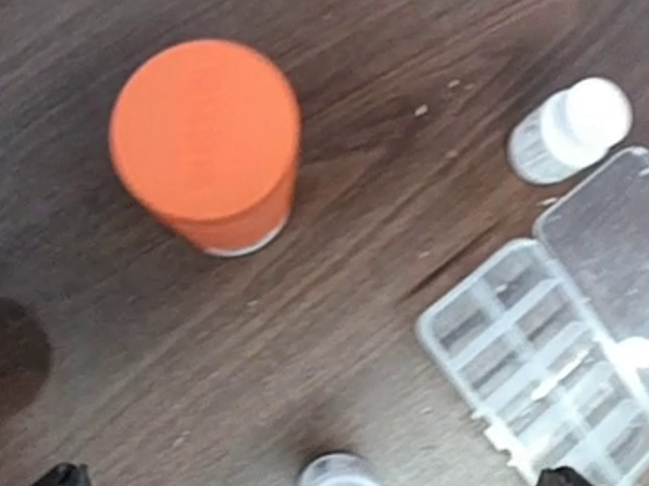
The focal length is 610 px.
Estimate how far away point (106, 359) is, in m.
0.25
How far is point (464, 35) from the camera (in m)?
0.29
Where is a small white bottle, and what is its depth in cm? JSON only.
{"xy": [568, 135], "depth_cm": 22.9}
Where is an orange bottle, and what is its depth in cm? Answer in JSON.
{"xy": [205, 118], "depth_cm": 16.4}
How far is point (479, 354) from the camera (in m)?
0.25
